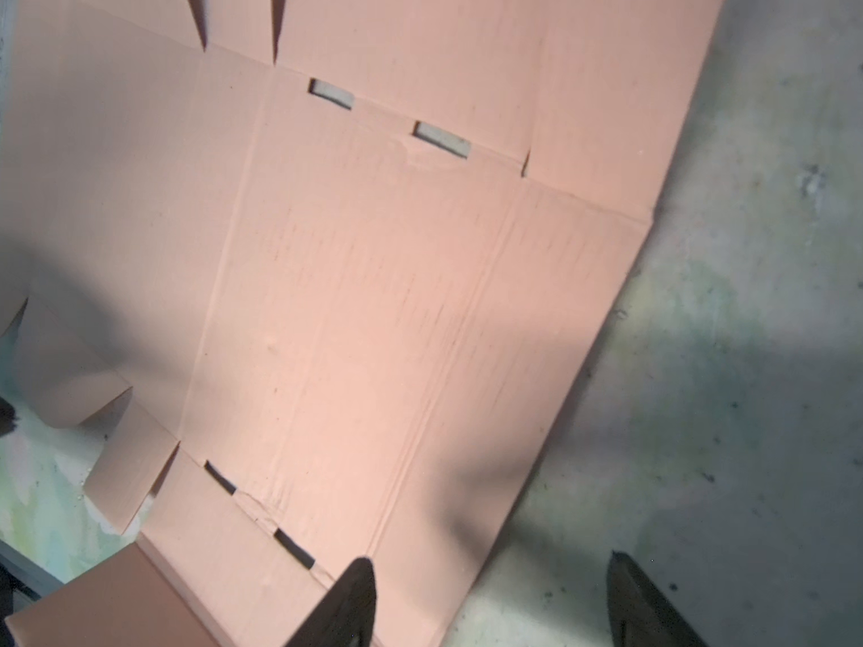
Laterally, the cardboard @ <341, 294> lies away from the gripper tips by 0.047 metres to the left.
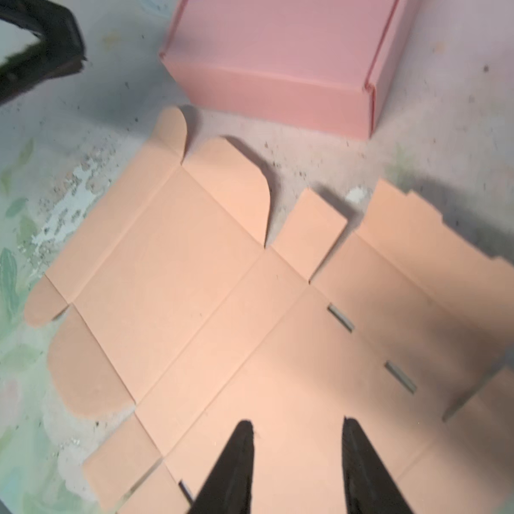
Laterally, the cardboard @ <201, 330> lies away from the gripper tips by 0.062 metres to the left.
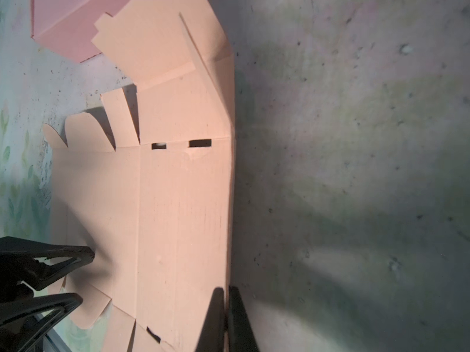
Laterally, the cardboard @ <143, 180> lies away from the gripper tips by 0.063 metres to the left.
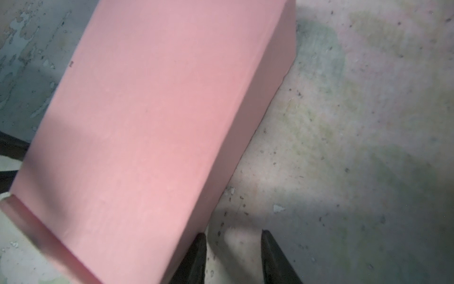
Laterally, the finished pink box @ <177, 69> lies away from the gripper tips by 0.026 metres to the left.
